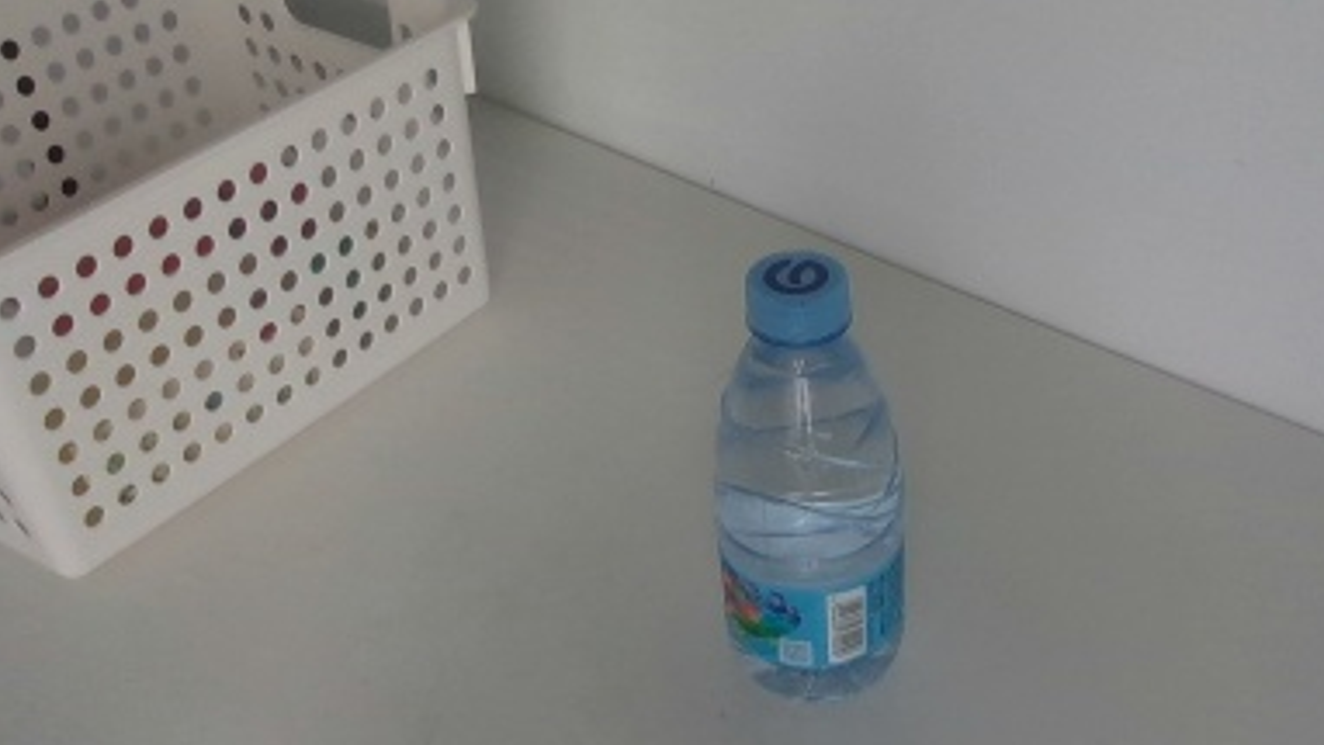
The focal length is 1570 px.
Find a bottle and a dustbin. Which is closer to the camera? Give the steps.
Bottle: pixel (816, 493), depth: about 48.1 cm
Dustbin: pixel (147, 223), depth: about 55.5 cm
Compare the depths: 48.1 < 55.5
Closer to the camera: bottle
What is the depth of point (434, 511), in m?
0.649
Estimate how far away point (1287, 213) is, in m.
0.625
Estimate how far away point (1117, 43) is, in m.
0.623
